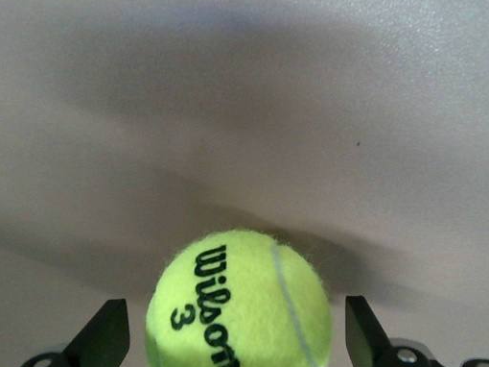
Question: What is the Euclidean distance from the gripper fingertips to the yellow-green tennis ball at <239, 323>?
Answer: 0.057 meters

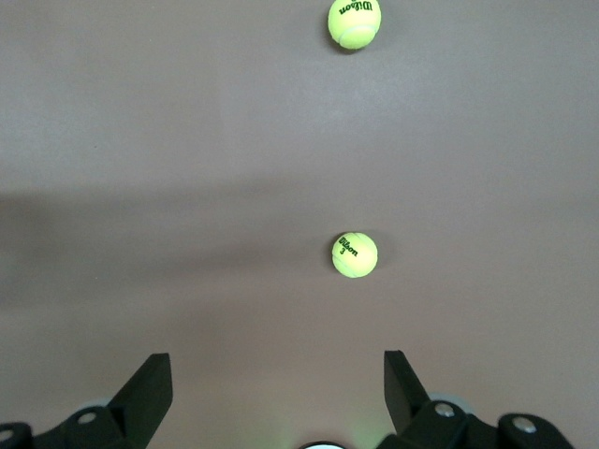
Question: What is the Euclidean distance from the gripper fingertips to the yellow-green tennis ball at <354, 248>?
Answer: 0.372 meters

